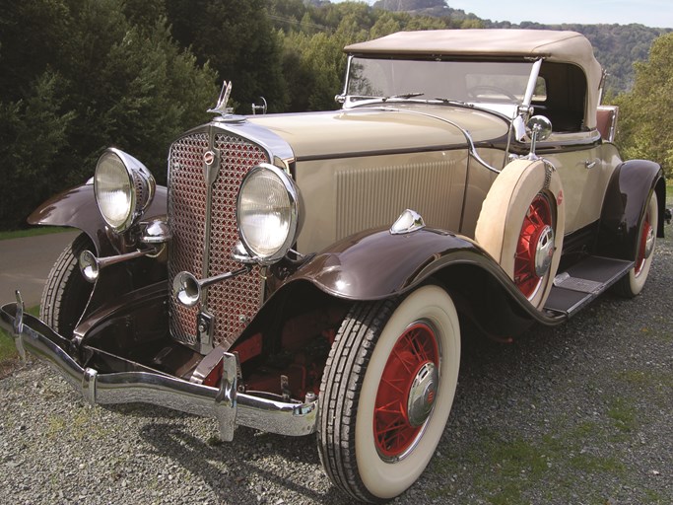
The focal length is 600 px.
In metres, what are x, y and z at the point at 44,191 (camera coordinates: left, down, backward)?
(4.01, -0.83, -8.27)

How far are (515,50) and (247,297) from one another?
220 cm

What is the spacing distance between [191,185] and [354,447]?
1.30 meters

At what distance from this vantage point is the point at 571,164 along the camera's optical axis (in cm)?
395

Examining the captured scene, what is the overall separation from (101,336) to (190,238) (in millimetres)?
601

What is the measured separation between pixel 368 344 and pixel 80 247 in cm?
178

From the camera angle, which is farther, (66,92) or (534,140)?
(66,92)

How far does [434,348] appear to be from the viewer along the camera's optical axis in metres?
2.49

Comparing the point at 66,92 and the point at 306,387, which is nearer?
the point at 306,387

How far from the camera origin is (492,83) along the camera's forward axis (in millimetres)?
3691

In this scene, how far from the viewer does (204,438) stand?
2.73 metres

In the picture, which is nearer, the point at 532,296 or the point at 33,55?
the point at 532,296

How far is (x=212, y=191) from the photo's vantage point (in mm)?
2512

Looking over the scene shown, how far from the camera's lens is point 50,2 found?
7949 millimetres

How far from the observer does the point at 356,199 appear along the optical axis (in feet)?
9.02

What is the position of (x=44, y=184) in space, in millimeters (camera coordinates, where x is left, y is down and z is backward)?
(3881, -898, -8000)

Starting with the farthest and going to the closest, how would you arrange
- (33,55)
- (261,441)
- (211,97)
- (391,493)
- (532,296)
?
(211,97), (33,55), (532,296), (261,441), (391,493)

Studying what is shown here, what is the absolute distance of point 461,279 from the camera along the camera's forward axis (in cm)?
274

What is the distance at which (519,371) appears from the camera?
347 cm

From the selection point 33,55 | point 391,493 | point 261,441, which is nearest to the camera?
point 391,493

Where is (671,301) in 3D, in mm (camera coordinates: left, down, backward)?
(-2710, 395, -4863)

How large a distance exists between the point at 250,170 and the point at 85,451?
4.81 ft

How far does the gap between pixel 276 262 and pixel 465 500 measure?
117 centimetres
